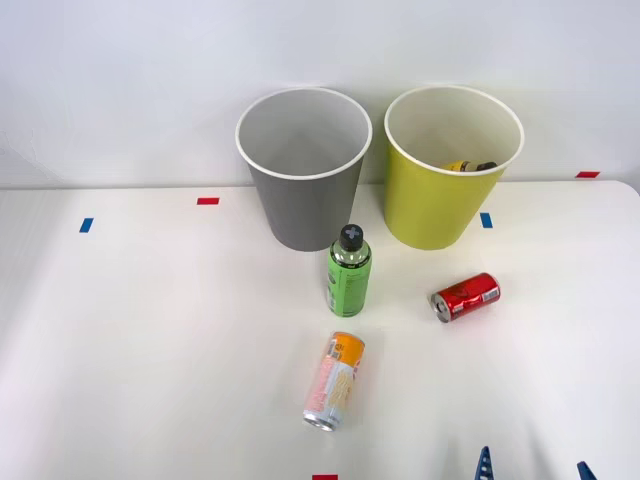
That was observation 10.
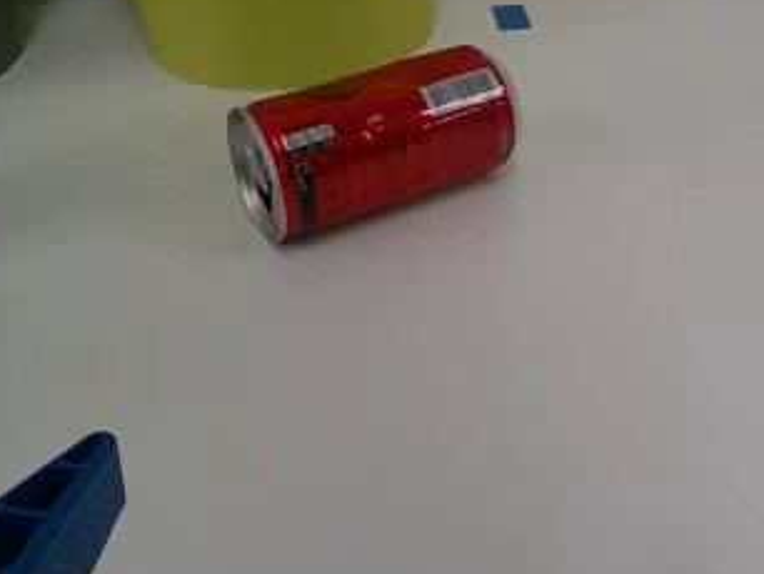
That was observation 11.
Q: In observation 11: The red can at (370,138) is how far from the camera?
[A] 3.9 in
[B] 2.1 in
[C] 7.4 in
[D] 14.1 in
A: D
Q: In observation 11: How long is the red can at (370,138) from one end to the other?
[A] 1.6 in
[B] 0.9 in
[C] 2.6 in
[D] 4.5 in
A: D
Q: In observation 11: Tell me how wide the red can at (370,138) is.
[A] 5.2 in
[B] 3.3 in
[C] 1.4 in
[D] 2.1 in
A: D
